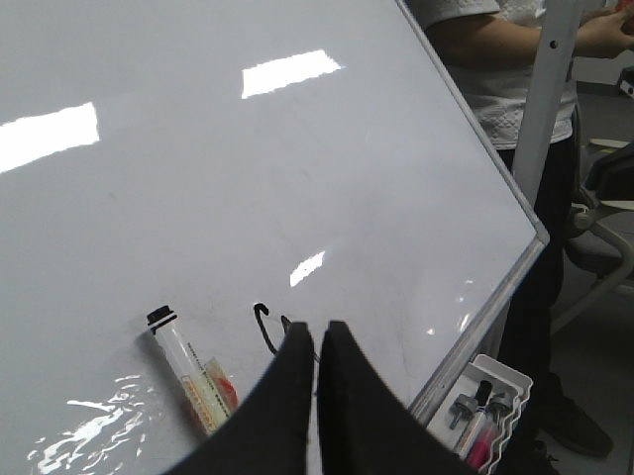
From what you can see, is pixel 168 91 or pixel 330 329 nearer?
pixel 330 329

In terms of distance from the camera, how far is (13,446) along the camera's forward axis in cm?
25.4

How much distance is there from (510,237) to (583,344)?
4.362 ft

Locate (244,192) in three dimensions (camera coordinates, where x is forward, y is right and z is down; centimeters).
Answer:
(39.2, -5.9, -2.0)

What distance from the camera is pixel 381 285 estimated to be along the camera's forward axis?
44.8 cm

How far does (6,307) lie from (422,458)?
27.9 cm

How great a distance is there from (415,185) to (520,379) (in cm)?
35.2

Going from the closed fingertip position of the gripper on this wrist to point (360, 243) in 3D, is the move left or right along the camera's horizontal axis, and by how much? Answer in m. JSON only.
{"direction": "right", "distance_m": 0.040}

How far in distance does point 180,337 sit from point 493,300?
0.37m

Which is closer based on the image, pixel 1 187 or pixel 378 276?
pixel 1 187

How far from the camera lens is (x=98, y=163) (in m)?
0.33

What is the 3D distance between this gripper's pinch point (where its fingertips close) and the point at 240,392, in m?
0.23

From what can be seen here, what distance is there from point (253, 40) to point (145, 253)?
23.9 centimetres

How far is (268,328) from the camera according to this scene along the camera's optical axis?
0.36 m

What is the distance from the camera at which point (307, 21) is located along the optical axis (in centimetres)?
52.2

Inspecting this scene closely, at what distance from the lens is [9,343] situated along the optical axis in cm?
26.8

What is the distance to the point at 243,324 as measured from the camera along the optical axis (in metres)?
0.35

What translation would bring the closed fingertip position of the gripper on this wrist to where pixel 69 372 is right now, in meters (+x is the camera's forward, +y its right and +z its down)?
(0.163, -0.140, 0.055)

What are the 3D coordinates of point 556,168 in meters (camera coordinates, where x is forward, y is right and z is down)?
(0.986, 0.478, -0.099)

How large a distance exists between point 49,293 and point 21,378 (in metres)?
0.05

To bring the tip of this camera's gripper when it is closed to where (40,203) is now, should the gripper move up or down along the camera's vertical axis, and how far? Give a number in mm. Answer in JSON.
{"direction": "up", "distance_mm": 42}

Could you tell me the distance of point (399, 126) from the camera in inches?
21.86

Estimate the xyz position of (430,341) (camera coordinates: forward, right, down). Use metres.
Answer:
(0.458, 0.106, 0.116)

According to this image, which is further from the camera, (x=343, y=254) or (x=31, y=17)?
(x=343, y=254)

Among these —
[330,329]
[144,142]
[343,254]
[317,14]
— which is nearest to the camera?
[330,329]

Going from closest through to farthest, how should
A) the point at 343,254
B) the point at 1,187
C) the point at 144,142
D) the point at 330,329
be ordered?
the point at 330,329
the point at 1,187
the point at 144,142
the point at 343,254

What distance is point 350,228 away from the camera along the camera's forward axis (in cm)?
45.0
